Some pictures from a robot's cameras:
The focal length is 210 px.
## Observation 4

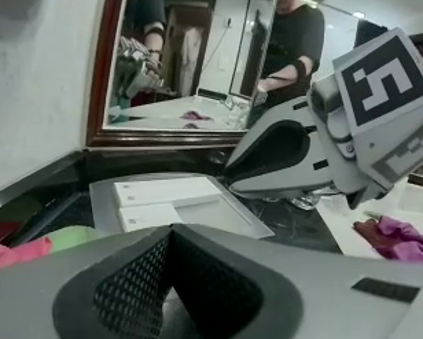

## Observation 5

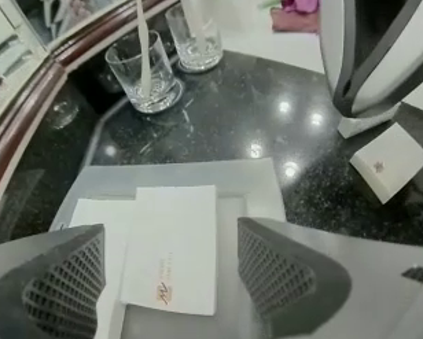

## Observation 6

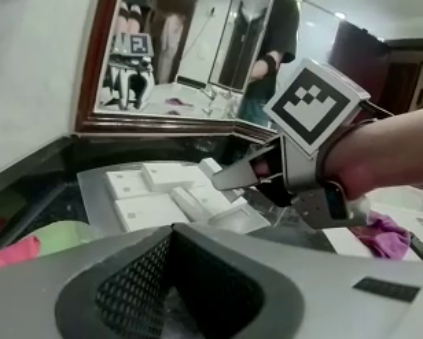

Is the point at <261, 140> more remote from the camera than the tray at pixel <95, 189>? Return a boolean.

True

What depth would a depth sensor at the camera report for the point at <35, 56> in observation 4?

Depth: 0.144 m.

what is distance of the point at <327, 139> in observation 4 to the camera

It's 0.166 m away.

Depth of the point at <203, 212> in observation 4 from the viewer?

0.358 m.

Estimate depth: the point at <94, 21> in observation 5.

It's roughly 0.189 m from the lens.

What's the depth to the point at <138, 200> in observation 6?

Estimated at 0.271 m.

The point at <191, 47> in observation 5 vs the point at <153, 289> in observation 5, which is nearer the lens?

the point at <153, 289> in observation 5

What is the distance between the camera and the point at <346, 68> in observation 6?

1.753 m or so.

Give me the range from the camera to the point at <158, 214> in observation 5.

Somewhere near 0.147 m.

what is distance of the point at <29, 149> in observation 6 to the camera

Its depth is about 0.180 m.

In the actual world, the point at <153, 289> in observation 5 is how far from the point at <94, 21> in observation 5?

Just about 0.292 m.

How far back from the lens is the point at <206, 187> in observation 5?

About 0.152 m from the camera.

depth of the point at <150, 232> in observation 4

0.103 m.

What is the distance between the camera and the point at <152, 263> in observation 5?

Approximately 0.132 m.

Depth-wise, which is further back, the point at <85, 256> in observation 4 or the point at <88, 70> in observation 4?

My answer is the point at <88, 70> in observation 4.

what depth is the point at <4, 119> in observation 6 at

0.127 m, roughly.

